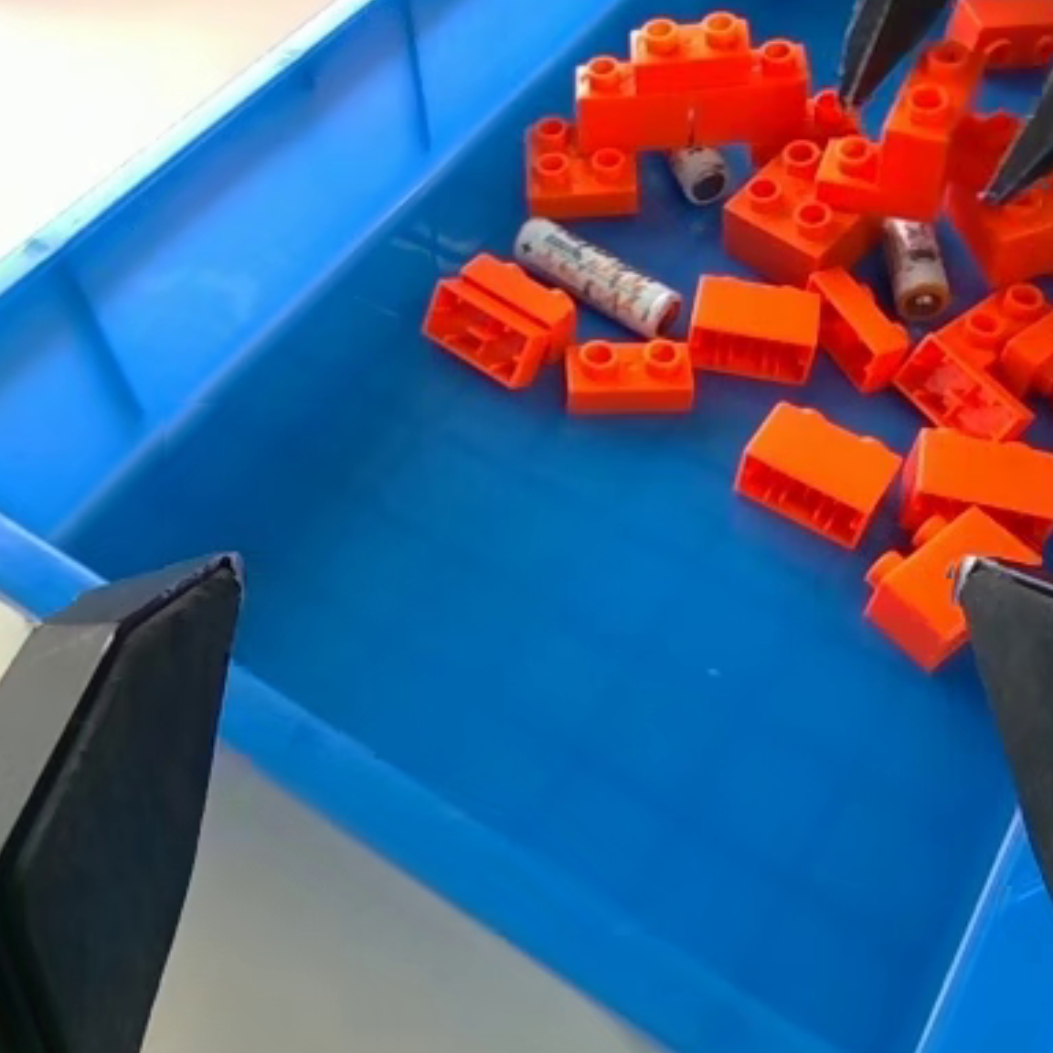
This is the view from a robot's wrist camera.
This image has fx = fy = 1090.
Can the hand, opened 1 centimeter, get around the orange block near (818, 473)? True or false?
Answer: False
